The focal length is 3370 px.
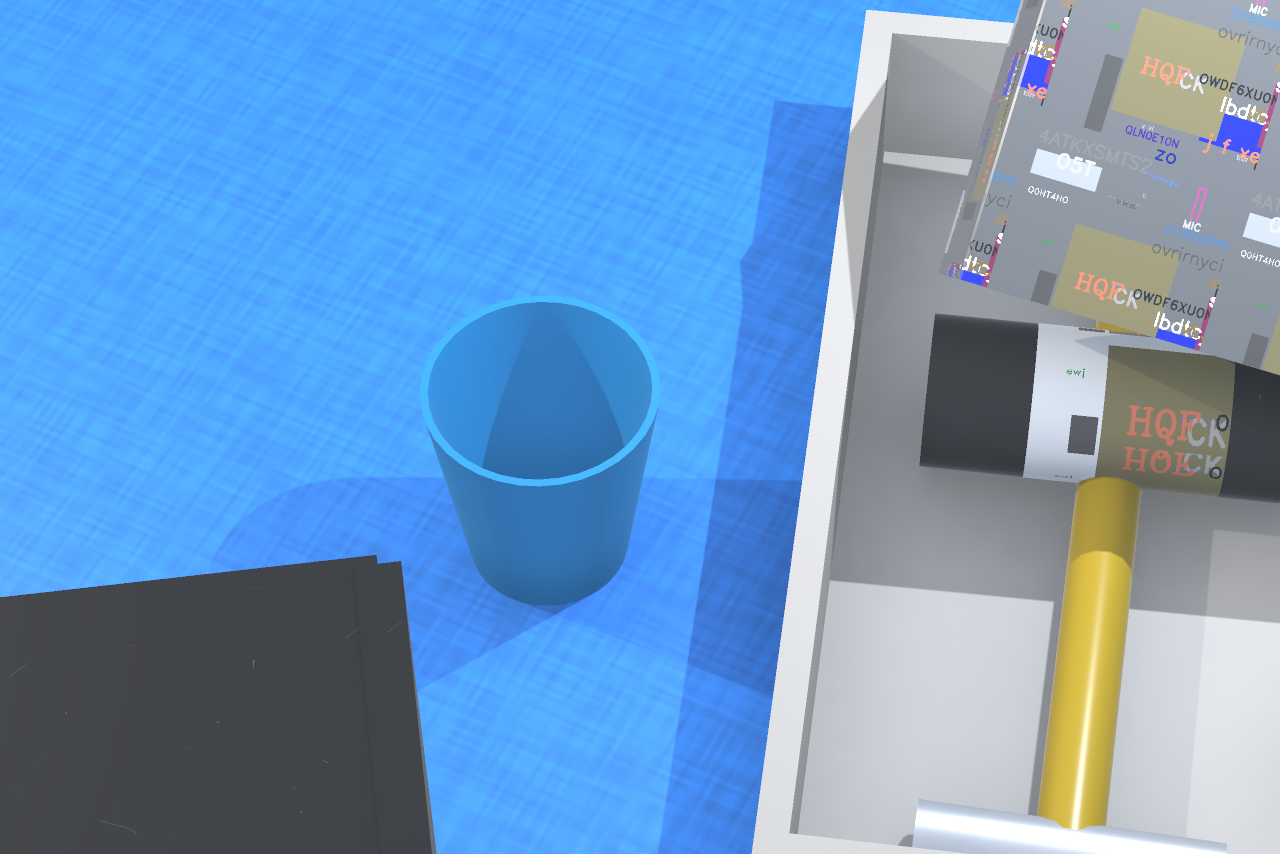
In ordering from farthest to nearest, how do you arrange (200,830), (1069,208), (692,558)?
(692,558) → (1069,208) → (200,830)

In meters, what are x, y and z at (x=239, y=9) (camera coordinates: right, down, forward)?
(-0.177, -0.184, 1.485)

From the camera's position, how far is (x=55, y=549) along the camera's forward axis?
1.31m

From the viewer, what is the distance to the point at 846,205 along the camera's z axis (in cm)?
131.3

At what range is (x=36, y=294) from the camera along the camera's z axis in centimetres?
138.8

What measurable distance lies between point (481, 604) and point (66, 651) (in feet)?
1.17

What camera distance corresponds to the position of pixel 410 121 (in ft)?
4.74

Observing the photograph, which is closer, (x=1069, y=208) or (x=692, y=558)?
(x=1069, y=208)

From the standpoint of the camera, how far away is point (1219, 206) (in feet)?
3.96

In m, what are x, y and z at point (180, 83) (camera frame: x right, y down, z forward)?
(-0.199, -0.149, 1.458)

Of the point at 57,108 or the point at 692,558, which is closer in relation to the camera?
the point at 692,558

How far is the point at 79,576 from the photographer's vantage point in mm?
1303

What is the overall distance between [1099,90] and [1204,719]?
239mm

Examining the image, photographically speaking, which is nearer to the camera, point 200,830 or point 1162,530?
point 200,830

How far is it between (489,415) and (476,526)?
0.178 ft

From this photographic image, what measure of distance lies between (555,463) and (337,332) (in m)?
0.12

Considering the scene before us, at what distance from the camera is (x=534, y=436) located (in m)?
1.31

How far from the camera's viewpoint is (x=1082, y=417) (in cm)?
127.6

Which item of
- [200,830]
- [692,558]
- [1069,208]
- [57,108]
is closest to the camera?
[200,830]

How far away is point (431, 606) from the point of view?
1292 mm

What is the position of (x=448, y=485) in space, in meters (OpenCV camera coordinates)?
(-0.071, 0.022, 1.253)

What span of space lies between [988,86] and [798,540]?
26.2 cm

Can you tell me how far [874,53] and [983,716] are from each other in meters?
0.28
